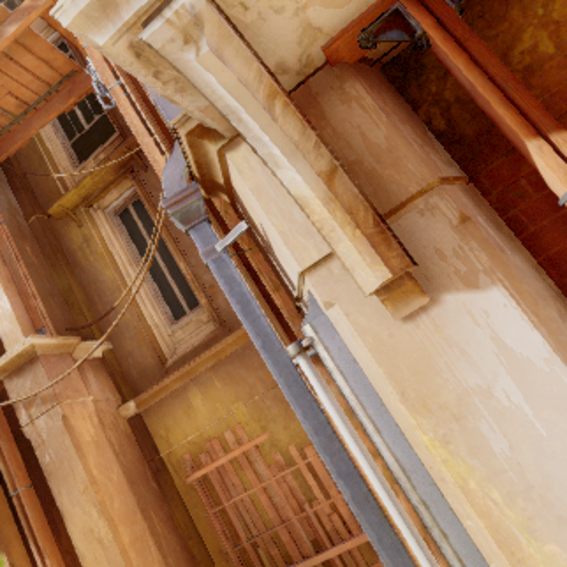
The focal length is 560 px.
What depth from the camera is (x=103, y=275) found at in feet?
30.7

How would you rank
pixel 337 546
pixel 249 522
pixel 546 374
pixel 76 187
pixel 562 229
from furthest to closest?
pixel 76 187, pixel 249 522, pixel 337 546, pixel 562 229, pixel 546 374

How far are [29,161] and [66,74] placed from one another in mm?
1995

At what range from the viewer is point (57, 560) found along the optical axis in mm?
6993

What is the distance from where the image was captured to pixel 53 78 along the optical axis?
8.80m

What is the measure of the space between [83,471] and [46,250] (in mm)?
4232

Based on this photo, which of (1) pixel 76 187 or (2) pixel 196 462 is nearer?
(2) pixel 196 462

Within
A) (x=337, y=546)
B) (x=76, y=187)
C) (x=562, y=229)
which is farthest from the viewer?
(x=76, y=187)

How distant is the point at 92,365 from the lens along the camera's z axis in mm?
8579

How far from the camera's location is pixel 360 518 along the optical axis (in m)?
2.70

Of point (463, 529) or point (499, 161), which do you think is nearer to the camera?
point (463, 529)

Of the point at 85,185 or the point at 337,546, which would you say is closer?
the point at 337,546

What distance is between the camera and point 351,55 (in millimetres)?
2567

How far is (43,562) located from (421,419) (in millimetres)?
6544

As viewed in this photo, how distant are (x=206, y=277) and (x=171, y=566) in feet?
13.4

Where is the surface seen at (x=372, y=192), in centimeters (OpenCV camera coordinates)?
(36, -39, 249)

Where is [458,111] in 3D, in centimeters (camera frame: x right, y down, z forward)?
(79, -81, 278)

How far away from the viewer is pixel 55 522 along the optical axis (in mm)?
7245

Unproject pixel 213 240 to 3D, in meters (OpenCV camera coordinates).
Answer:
(-0.39, -0.23, 3.01)

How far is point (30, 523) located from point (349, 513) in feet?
13.6

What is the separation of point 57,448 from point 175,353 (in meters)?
2.55

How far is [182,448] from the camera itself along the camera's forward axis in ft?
27.8

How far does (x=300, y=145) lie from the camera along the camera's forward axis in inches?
86.1
